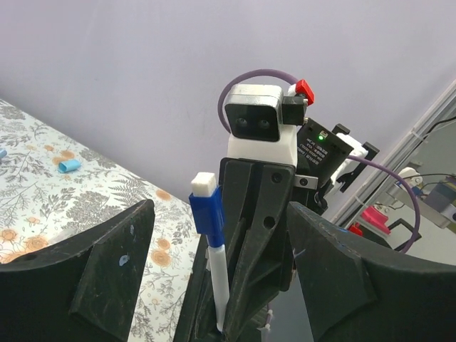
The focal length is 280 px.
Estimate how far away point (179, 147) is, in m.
0.733
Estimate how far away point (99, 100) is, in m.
0.707
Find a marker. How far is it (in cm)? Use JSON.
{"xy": [204, 199], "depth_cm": 12.9}
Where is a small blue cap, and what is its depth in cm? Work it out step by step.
Location: (70, 165)
Endpoints: (59, 168), (80, 163)
Span in the image = sqrt((80 - 59)^2 + (168 - 163)^2) = 22 px
Actual span: about 4.3 cm
Distance from the camera = focal length * actual span / span in the image = 280 * 4.3 / 22 = 54.7 cm
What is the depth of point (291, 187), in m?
0.203
